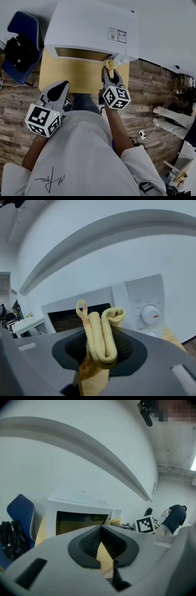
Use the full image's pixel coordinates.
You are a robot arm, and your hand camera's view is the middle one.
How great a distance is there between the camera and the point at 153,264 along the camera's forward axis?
400mm

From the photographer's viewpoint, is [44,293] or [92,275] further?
[44,293]

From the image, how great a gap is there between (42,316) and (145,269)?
1737mm

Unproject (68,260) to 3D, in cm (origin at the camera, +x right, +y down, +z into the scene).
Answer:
(-33.5, -41.0, 65.1)

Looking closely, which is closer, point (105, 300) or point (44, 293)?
point (105, 300)

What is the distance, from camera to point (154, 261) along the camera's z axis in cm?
38.9

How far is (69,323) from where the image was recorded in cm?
21.7

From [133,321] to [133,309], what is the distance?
3.1cm

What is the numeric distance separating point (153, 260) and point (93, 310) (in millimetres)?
605

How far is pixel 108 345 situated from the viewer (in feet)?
0.233

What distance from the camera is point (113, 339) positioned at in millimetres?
77

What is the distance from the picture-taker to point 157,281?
0.349ft

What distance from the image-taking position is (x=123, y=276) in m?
0.507

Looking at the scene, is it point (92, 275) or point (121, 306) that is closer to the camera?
point (121, 306)

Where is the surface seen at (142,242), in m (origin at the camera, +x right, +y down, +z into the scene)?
(0.370, -0.462, 0.382)

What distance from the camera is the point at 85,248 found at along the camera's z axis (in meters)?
0.558

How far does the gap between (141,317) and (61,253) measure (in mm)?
911
